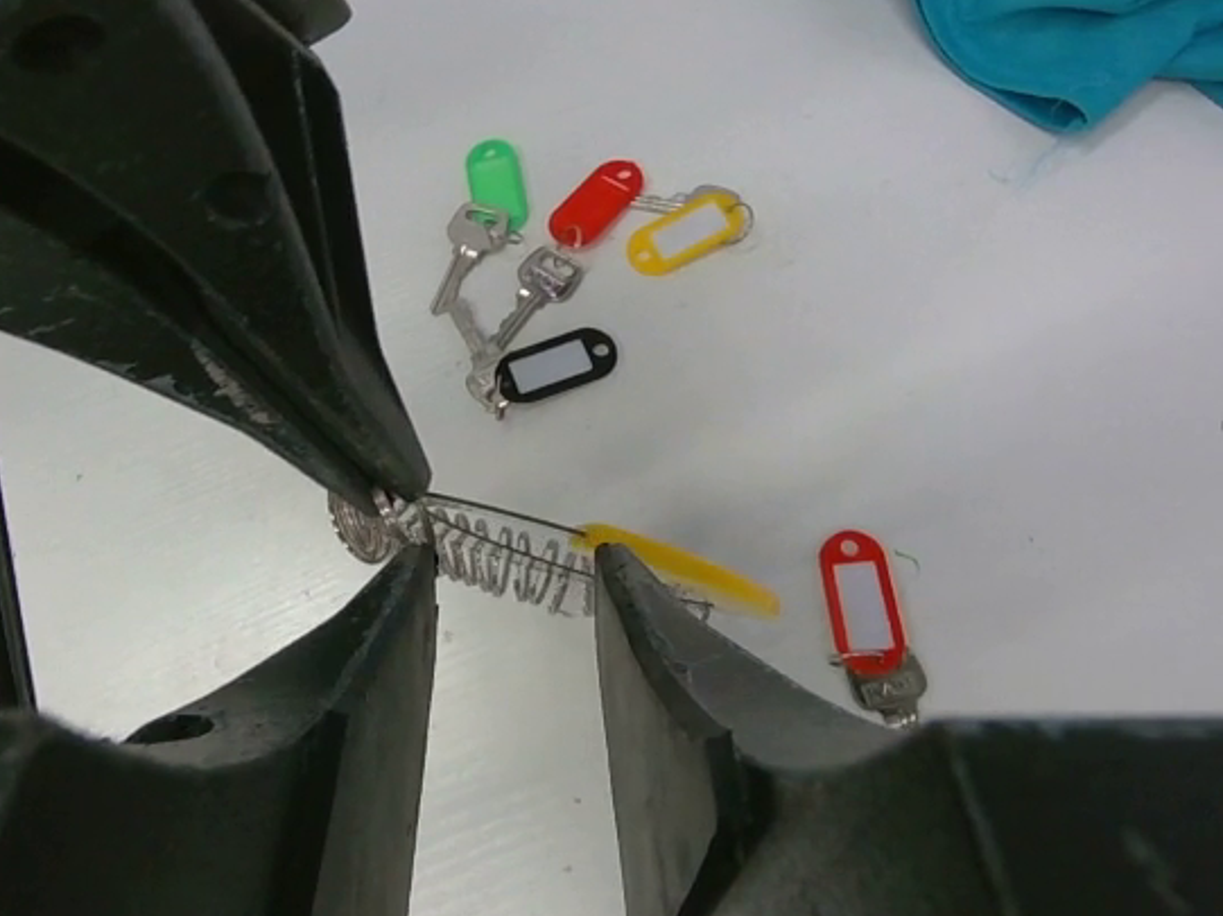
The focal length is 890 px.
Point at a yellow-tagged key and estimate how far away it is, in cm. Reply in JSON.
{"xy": [715, 218], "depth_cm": 35.1}
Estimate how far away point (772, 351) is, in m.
0.330
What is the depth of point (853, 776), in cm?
4.3
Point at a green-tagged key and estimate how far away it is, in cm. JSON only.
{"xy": [493, 168], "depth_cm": 37.3}
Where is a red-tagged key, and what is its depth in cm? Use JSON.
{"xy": [600, 202], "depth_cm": 35.9}
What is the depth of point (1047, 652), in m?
0.281
